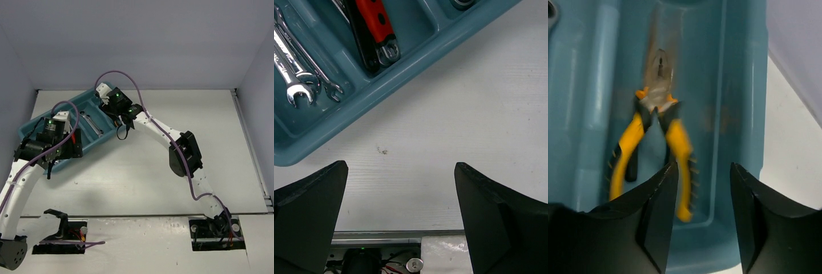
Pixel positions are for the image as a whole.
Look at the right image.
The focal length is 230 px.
To be in line with the blue tray near (742, 85), the fingertips should slide 4 cm right.
Along the gripper's pointing direction, the blue tray near (742, 85) lies ahead of the fingertips by 9 cm.
